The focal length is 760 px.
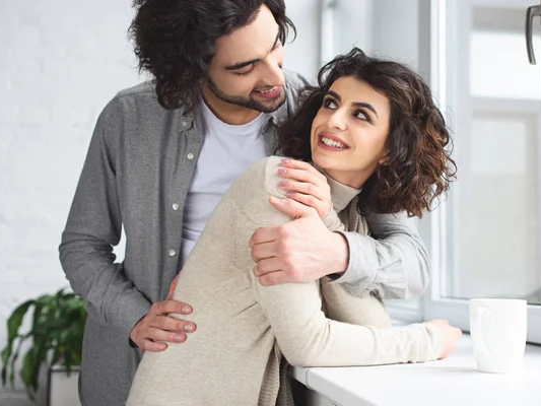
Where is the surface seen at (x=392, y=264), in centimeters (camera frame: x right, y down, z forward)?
(20, 10, 127)

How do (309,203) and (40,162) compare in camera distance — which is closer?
(309,203)

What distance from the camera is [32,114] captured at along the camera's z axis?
3123mm

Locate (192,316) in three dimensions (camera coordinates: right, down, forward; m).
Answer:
(-0.13, 0.18, 1.23)

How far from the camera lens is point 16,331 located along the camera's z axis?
111 inches

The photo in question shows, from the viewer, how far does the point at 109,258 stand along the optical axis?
1.72 meters

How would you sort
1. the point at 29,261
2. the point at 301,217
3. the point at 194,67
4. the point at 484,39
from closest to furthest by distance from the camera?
the point at 301,217 < the point at 194,67 < the point at 484,39 < the point at 29,261

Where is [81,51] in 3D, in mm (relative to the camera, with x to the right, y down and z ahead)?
(-783, -629, 3159)

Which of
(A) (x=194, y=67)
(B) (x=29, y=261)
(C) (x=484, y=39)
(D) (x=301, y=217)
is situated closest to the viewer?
(D) (x=301, y=217)

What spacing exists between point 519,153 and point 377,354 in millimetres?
820

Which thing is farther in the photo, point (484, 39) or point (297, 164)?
point (484, 39)

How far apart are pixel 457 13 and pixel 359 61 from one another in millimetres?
862

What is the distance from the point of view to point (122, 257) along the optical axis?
3.14 metres

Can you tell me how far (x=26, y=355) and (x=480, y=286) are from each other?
1.72 metres

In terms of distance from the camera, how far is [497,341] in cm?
110

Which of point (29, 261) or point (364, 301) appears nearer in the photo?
point (364, 301)

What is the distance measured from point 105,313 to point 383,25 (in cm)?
159

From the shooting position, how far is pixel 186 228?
1651 millimetres

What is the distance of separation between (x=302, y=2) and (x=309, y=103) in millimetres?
2058

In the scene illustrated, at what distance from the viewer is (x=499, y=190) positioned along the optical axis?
73.9 inches

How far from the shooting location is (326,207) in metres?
1.22

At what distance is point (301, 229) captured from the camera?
1.15 m

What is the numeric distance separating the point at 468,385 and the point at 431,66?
135 cm
